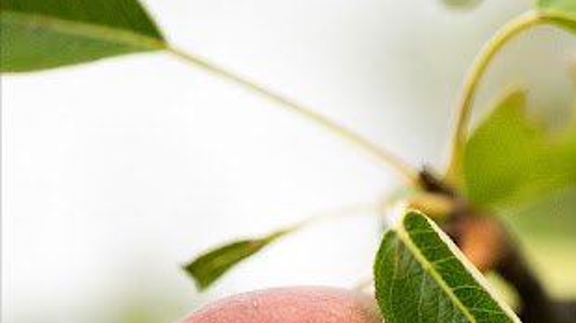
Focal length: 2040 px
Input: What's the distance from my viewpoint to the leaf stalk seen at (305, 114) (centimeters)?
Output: Maybe 37.6 cm.
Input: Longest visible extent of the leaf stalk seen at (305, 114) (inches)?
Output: It measures roughly 2.1 in.
